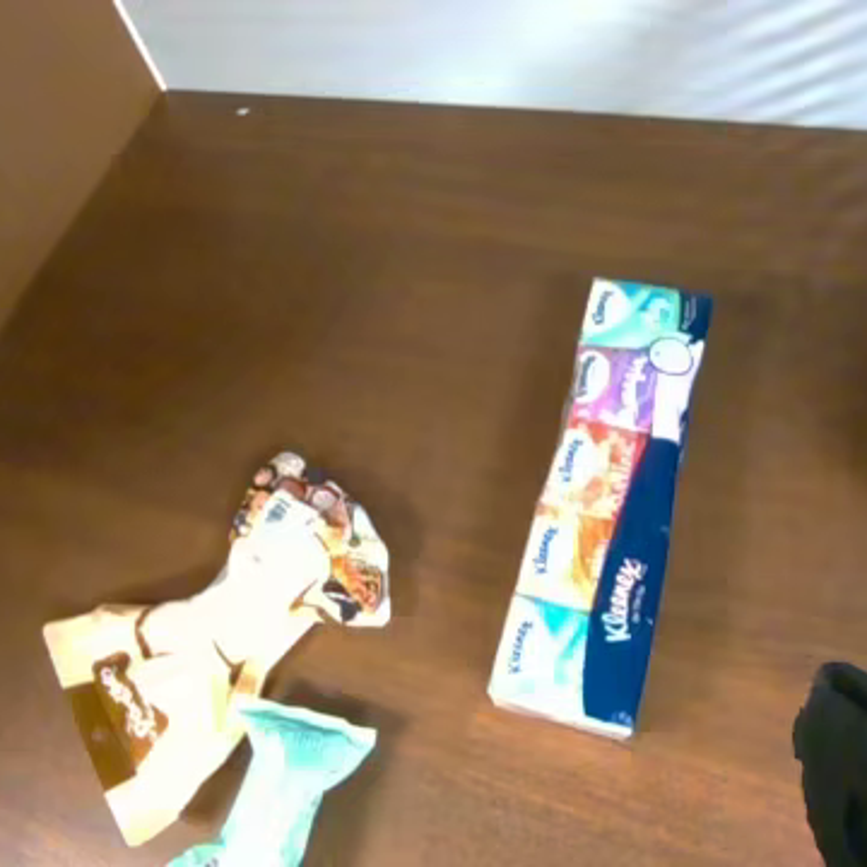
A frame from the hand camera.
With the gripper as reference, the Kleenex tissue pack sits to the right.
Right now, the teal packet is 36.9 cm from the gripper tips.
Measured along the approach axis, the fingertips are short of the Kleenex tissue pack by 29.6 cm.
